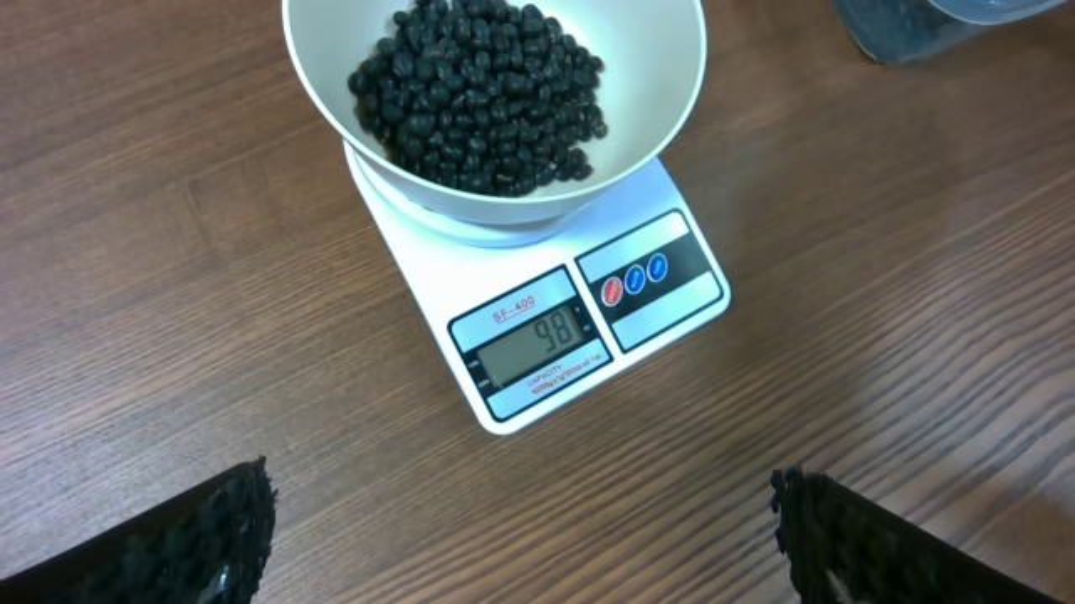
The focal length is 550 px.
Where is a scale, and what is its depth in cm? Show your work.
Pixel: (558, 296)
Opposite edges: (415, 295), (661, 164)
Apparent span = sqrt((661 - 415)**2 + (295 - 164)**2) = 279 px
Actual span ~ 15.0 cm
Depth = focal length * actual span / apparent span = 550 * 15.0 / 279 = 29.6 cm
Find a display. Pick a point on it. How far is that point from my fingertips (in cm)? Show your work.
Where the fingertips would meet: at (534, 496), depth ~ 9.5 cm
Display: at (550, 334), depth ~ 27.3 cm
Ahead = object depth - fingertip depth = 27.3 - 9.5 = 17.8 cm
Right of the fingertips ~ 0.6 cm
Down from the fingertips ~ -1.8 cm
Straight-line distance = sqrt(ahead**2 + right**2 + down**2) = sqrt(17.8**2 + 0.6**2 + (-1.8)**2) = 17.9 cm
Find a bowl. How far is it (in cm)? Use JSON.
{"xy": [644, 34], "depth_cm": 25.9}
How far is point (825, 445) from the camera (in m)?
0.301
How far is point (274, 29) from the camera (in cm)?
31.1
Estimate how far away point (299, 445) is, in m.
0.261
